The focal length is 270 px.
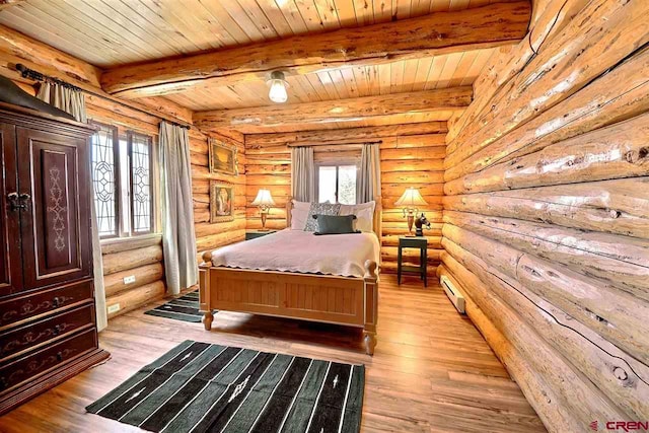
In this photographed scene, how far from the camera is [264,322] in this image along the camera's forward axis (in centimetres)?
274

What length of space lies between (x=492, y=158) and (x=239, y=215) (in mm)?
4198

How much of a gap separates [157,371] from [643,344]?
8.51 ft

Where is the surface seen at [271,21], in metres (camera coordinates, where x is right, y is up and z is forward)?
(-0.40, 1.45, 1.98)

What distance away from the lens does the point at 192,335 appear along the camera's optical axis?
2482mm

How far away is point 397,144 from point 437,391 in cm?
364

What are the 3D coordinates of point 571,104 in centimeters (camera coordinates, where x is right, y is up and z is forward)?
(121, 55, 131)

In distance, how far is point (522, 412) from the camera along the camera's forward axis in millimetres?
1572

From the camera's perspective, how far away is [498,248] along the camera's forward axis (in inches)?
83.4

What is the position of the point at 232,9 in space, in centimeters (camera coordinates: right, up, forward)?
(-63, 142, 183)

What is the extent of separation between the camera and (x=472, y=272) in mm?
2809

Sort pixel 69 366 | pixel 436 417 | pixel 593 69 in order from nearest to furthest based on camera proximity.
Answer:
1. pixel 593 69
2. pixel 436 417
3. pixel 69 366

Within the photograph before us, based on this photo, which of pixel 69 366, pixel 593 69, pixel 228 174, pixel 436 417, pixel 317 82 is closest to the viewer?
pixel 593 69

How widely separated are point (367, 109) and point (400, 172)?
147cm

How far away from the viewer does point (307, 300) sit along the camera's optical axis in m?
2.38

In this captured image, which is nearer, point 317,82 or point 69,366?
point 69,366

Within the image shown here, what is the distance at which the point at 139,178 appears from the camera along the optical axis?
325 cm

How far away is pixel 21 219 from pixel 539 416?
3314 mm

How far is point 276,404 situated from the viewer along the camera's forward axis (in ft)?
5.39

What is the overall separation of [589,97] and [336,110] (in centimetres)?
273

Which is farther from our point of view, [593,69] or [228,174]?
[228,174]

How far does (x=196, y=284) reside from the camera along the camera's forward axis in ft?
12.7

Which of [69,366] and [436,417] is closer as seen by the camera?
[436,417]
